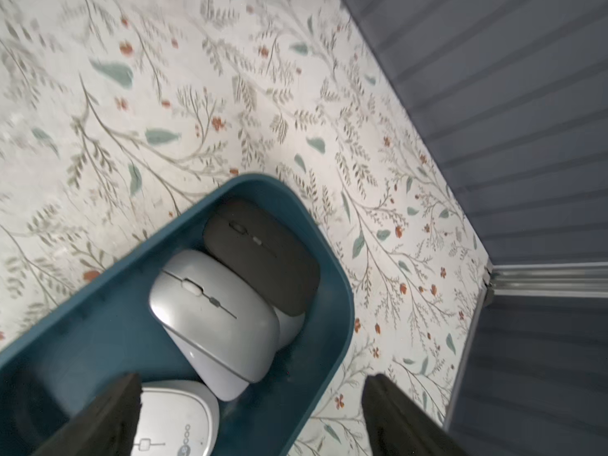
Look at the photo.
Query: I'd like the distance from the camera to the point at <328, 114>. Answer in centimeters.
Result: About 37.5 cm.
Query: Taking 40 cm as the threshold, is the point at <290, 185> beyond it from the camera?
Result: no
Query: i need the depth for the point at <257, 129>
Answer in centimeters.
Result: Around 29.9 cm.
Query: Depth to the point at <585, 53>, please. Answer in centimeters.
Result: I'd say 39.7 cm.
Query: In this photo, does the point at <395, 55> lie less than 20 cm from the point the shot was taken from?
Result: no
